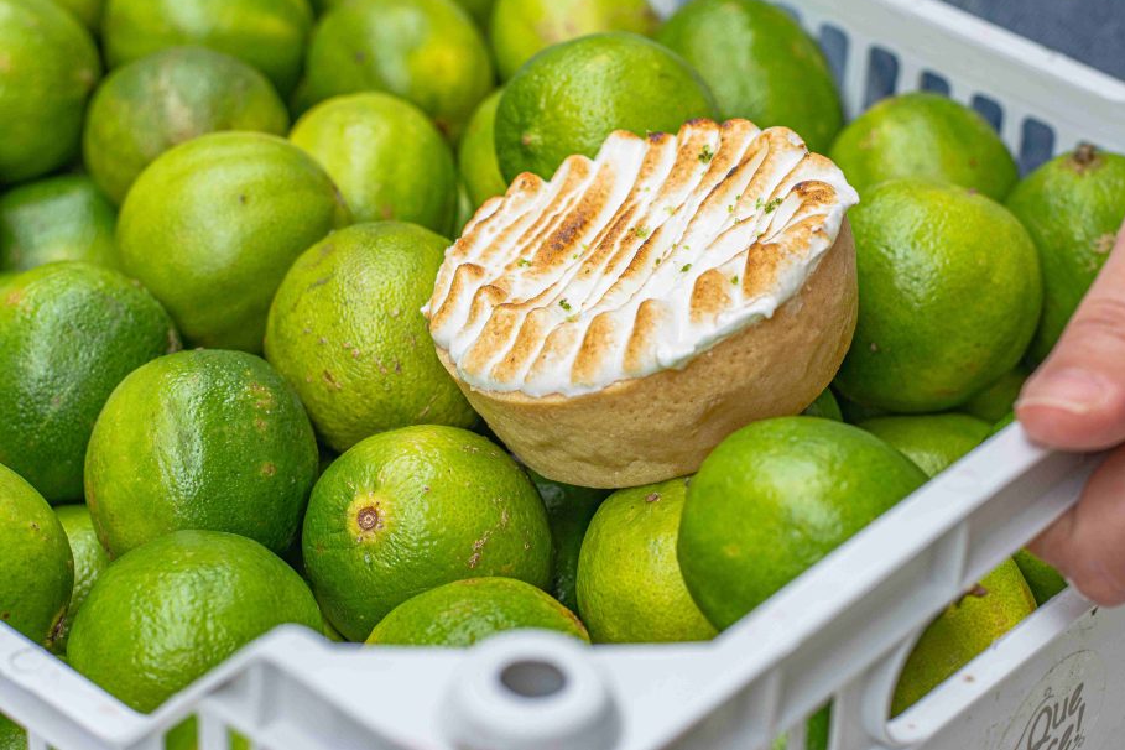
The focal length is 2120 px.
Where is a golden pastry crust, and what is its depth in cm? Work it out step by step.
Pixel: (651, 298)
Endpoints: (458, 383), (853, 201)
Apparent size = sqrt((853 - 458)^2 + (383 - 201)^2) = 435 px
Actual size: about 8.3 cm
Distance from the camera = focal length * actual size / apparent size = 2120 * 8.3 / 435 = 40.5 cm
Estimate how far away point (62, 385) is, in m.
0.447
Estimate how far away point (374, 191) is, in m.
0.513
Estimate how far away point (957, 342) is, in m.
0.444
